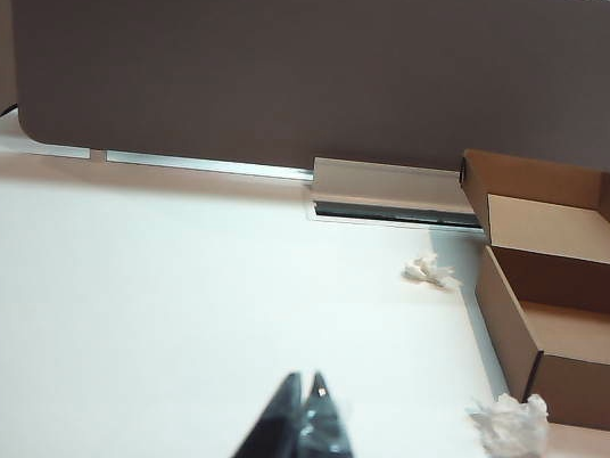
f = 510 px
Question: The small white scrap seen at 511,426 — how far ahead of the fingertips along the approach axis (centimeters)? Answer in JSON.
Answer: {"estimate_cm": 18.3}

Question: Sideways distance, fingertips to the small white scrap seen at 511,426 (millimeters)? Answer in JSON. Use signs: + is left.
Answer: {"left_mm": -121}

